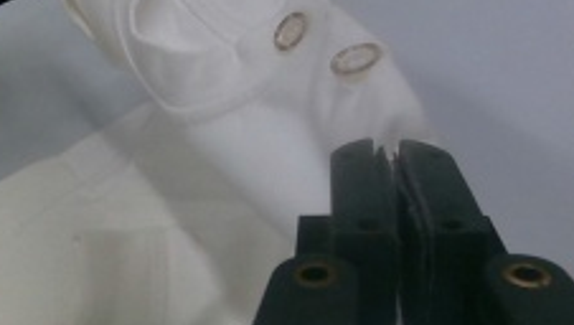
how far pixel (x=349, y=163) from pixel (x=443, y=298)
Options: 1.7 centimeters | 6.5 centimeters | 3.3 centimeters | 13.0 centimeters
3.3 centimeters
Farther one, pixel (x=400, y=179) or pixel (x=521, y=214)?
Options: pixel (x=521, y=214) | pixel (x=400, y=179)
pixel (x=521, y=214)
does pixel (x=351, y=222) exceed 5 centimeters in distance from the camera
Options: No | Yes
Yes
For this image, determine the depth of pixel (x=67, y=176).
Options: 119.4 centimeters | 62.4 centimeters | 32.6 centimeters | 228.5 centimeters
32.6 centimeters
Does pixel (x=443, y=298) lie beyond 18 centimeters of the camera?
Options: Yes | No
No
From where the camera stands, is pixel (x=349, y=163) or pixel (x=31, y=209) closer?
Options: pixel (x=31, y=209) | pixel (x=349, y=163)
pixel (x=349, y=163)
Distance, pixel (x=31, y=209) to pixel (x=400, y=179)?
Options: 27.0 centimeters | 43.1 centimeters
27.0 centimeters
